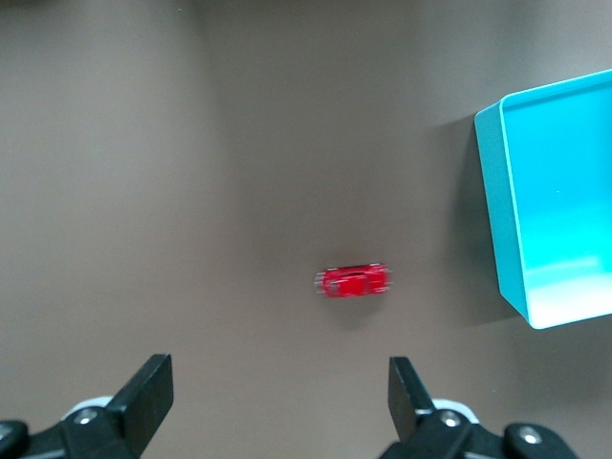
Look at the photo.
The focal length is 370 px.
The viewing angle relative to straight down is 10°.
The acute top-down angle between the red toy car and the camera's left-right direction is 6°.
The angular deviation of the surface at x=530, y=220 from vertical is 89°.
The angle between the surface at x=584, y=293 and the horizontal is 90°.
